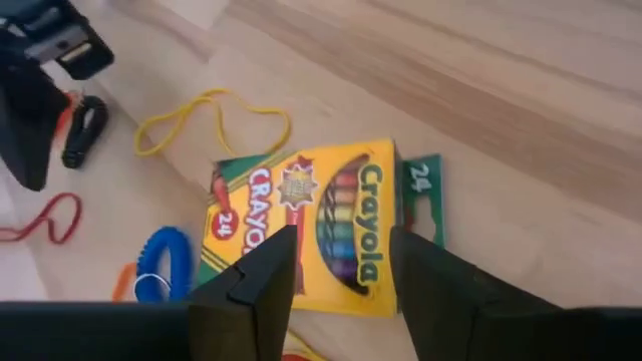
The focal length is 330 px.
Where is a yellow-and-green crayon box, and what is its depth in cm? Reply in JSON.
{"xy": [326, 189], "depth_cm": 14.3}
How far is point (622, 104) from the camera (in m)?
0.134
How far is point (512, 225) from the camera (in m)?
0.137
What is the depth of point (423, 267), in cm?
8.2
